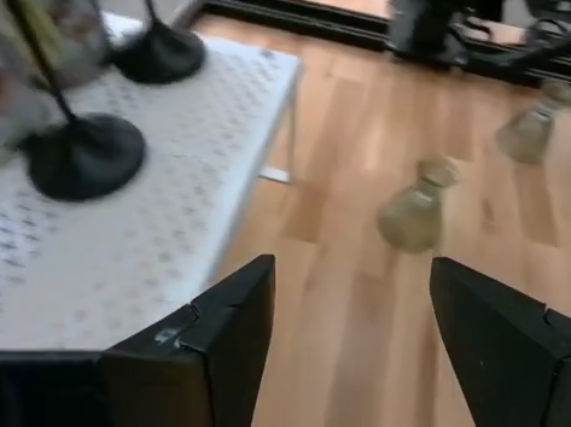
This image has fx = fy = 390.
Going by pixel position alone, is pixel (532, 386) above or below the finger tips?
Below
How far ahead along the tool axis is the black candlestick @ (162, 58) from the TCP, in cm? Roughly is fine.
About 21cm
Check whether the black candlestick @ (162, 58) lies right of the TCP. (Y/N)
N
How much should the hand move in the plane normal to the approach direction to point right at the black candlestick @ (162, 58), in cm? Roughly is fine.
Left by 13cm and up by 6cm
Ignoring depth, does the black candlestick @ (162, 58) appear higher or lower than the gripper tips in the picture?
Higher
